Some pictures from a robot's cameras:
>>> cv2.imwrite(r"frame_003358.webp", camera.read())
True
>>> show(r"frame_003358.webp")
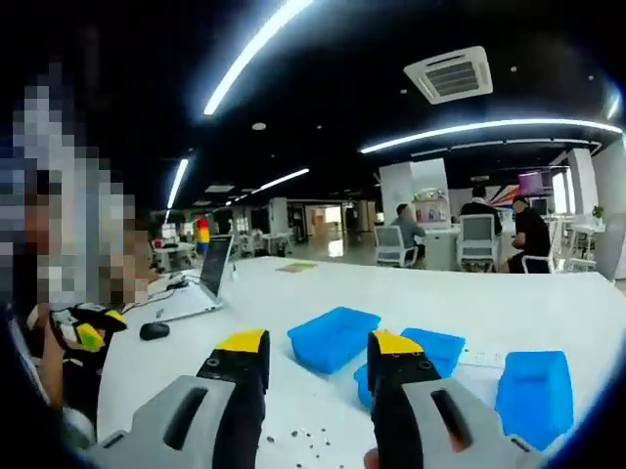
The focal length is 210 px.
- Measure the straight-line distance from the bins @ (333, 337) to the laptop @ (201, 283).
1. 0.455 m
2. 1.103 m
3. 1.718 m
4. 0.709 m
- 4
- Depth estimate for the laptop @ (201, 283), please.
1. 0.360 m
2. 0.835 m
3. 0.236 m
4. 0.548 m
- 2
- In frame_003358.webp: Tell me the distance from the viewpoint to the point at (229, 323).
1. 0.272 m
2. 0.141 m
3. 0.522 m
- 3
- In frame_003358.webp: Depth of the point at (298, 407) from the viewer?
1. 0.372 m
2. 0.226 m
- 2
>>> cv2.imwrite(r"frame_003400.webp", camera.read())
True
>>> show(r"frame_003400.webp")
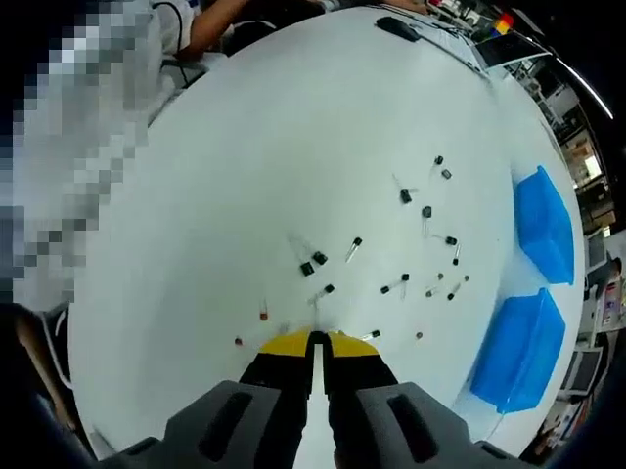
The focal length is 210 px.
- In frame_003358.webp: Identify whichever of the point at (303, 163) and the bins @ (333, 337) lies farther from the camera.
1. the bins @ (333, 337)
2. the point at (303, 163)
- 2
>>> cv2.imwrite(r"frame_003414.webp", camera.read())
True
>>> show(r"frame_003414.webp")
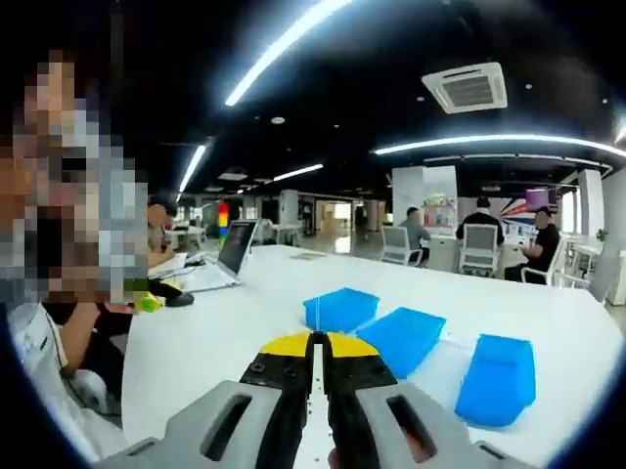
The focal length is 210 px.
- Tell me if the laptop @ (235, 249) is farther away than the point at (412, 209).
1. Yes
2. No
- 2
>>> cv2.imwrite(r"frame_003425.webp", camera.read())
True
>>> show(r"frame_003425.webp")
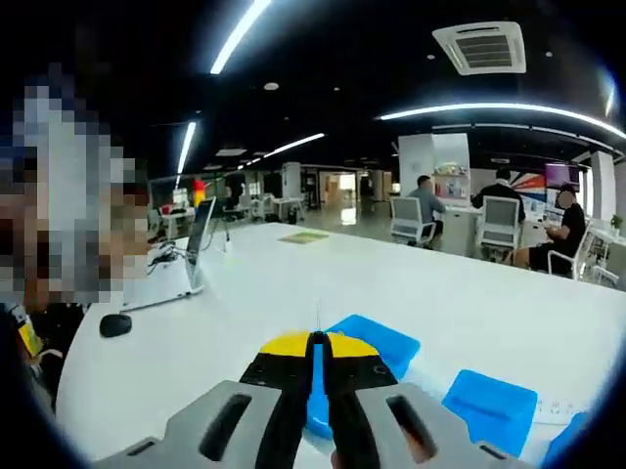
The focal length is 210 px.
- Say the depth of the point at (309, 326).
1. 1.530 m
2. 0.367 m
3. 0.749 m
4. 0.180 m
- 2
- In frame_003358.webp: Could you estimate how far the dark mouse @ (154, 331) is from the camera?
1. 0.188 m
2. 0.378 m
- 2
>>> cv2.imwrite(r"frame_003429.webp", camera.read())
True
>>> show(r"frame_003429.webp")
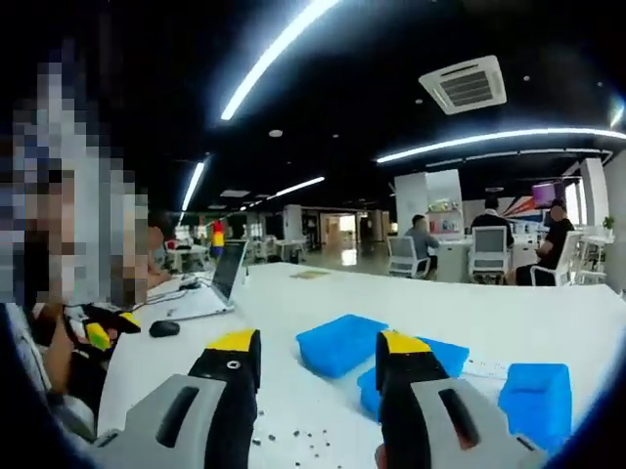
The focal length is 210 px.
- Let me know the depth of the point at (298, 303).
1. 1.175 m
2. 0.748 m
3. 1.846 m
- 2
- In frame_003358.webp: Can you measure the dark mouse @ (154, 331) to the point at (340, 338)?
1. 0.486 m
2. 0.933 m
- 1
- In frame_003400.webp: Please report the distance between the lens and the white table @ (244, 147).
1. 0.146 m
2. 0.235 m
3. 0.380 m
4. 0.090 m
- 1
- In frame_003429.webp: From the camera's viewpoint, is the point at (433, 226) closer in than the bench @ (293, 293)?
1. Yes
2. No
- 2
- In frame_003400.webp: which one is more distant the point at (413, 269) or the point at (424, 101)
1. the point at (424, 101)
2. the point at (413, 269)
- 1
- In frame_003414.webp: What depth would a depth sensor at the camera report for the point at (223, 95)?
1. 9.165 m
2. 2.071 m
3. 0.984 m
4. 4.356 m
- 2
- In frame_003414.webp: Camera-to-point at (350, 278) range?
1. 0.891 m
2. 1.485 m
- 1
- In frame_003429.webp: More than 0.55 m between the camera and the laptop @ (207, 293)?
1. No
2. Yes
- 2
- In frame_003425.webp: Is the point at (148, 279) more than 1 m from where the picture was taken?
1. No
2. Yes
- 1
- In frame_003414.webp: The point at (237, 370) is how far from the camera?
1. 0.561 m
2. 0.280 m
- 2
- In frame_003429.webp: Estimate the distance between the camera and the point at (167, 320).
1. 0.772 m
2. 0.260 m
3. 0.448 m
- 3
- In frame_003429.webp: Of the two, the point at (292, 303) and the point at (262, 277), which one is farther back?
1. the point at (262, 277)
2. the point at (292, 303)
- 1
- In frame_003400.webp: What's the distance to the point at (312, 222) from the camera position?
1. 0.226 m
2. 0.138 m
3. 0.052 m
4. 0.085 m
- 2
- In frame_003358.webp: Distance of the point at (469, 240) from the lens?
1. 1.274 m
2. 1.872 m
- 2
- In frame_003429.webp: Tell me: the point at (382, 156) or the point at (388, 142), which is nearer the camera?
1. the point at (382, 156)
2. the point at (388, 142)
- 2
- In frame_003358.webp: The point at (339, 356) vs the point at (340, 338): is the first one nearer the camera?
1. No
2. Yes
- 2
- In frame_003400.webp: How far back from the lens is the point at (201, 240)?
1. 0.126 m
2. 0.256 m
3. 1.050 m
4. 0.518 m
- 1
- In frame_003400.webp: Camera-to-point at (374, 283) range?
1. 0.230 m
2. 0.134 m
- 2
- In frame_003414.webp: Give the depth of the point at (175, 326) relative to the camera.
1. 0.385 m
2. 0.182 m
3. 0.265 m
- 1
